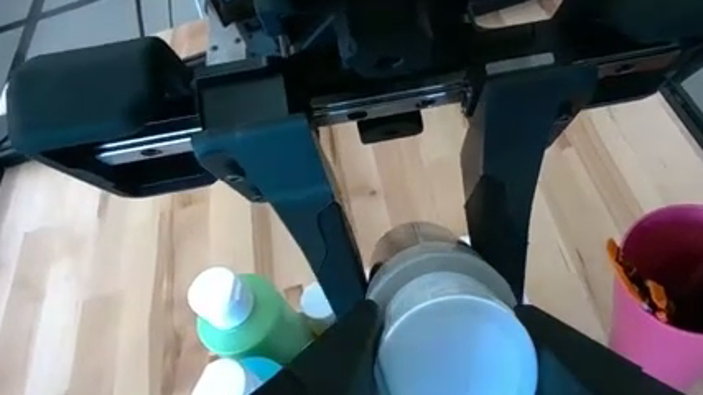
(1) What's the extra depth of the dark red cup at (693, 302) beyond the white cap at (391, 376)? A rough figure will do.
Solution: Roughly 204 mm.
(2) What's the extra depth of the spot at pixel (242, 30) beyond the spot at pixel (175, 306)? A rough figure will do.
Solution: Roughly 132 mm.
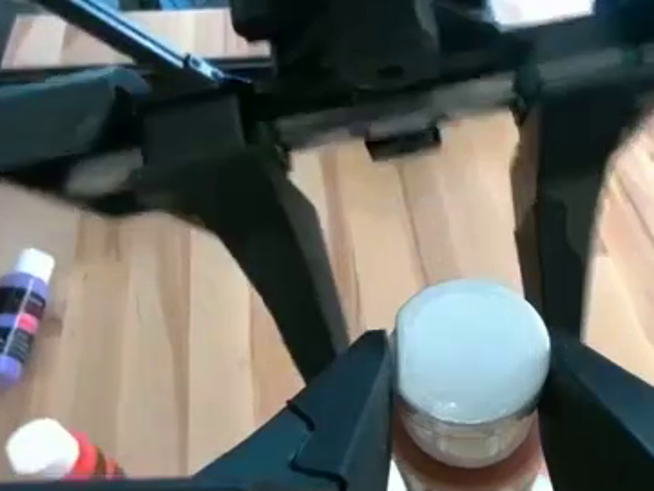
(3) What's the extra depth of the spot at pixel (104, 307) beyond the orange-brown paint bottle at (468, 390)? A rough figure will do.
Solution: Roughly 388 mm.
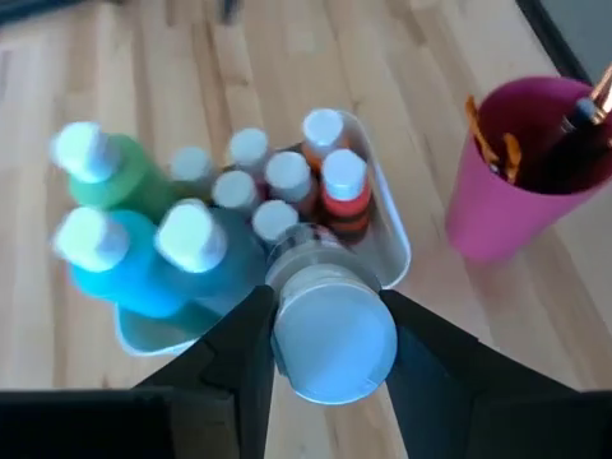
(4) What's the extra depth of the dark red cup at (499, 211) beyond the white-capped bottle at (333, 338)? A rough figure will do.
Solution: Roughly 156 mm.
